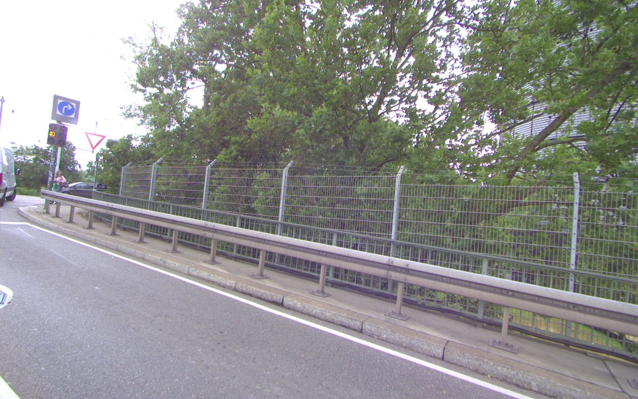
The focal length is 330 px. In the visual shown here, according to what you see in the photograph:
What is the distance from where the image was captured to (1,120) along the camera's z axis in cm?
2243

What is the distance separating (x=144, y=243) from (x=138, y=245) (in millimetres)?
378

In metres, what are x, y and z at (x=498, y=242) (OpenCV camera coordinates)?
(2.69, 0.49, 4.94)

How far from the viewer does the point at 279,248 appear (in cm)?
576

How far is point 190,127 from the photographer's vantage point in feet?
43.5

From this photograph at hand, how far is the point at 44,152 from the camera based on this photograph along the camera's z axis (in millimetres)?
41197

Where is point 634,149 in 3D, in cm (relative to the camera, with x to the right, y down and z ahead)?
(540, -99, 565)

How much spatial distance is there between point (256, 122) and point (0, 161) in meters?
11.5

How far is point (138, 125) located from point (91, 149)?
17.2 feet

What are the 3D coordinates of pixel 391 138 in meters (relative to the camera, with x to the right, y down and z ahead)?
(1.52, -1.45, 7.02)

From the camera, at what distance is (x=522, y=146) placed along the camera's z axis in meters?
7.48

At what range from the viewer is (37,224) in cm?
999

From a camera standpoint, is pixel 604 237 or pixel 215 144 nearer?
pixel 604 237

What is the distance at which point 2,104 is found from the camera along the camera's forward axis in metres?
22.5

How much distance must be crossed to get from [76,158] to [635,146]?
55.5 metres

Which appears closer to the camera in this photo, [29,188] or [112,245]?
[112,245]

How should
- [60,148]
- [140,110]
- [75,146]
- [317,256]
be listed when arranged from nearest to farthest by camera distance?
1. [317,256]
2. [140,110]
3. [60,148]
4. [75,146]

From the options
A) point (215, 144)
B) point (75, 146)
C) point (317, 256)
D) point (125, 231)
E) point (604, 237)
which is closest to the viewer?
point (317, 256)

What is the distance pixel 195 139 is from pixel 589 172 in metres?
11.7

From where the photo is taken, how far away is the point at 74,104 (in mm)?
13950

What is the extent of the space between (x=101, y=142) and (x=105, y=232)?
7.55 metres

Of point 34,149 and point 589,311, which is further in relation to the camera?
point 34,149

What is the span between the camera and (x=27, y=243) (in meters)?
7.10
